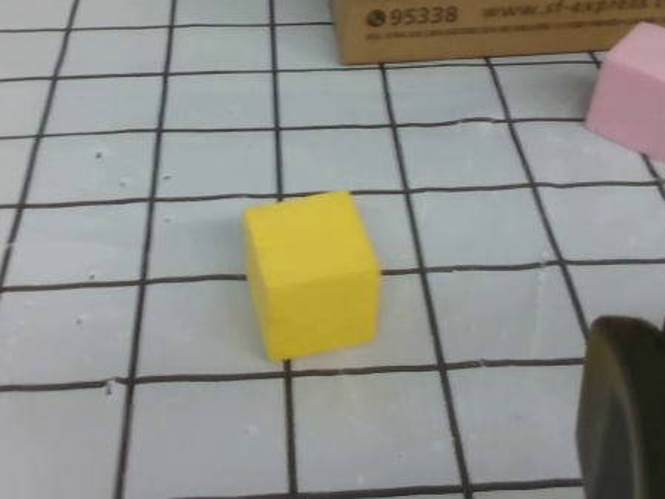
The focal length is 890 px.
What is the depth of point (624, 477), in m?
0.093
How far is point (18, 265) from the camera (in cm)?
31.3
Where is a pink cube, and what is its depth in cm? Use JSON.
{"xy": [655, 89], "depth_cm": 33.9}
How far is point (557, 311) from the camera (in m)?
0.297
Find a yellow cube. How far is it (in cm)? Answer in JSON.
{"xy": [310, 273], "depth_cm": 25.9}
